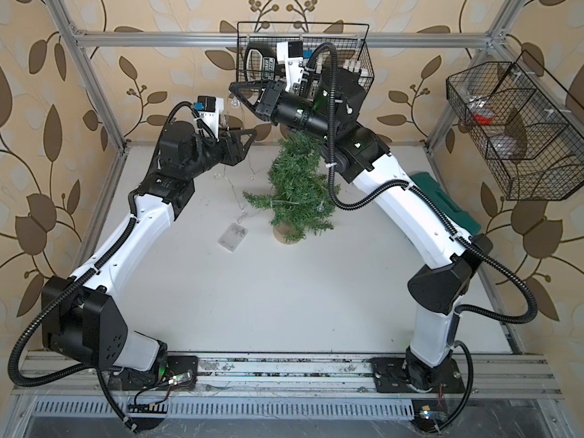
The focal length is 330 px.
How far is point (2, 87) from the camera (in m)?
0.719
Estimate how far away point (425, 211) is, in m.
0.485
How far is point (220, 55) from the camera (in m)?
0.983
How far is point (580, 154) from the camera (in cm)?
66.1
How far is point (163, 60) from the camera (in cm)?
100.7
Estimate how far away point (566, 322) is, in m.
0.733
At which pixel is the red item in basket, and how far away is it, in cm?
(483, 120), 83.6 cm
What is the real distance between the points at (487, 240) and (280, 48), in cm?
44.2
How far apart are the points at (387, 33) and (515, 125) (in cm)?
40.9
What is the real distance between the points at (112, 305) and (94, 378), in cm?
47.1
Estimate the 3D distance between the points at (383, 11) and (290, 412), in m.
1.019
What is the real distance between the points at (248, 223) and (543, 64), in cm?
85.7
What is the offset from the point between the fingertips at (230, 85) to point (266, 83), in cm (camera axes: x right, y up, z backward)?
6.6, -0.7, 3.3
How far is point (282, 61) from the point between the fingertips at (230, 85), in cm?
10.3
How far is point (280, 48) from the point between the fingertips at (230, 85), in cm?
11.0
